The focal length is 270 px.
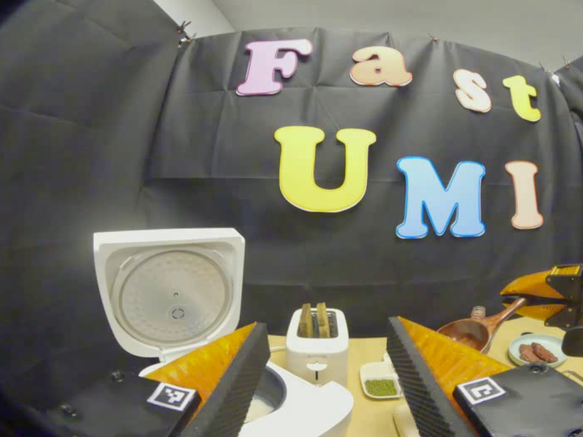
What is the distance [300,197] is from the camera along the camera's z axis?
0.904m

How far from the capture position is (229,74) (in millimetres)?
965

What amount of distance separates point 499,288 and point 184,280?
1.086 m

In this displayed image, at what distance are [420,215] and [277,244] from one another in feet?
1.684

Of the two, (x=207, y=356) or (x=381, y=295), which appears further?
(x=381, y=295)

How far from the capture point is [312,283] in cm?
89.5

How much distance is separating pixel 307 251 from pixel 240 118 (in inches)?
24.31

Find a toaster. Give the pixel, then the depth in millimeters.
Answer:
[317,346], 500 millimeters

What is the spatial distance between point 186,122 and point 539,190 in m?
1.515

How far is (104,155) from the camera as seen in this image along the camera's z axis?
28.74 inches

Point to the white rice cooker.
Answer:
(294, 428)

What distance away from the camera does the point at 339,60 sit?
91.9 cm

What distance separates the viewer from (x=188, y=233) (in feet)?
1.268

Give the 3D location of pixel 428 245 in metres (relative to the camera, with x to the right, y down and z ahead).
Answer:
(0.484, 0.115, 0.856)

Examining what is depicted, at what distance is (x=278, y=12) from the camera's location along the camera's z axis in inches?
74.98

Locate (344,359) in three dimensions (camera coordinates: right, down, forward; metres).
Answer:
(0.105, 0.349, 0.495)

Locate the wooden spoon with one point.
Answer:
(478, 330)

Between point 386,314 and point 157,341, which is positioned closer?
point 157,341

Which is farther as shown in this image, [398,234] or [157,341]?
[398,234]

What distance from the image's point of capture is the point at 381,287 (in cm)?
87.3
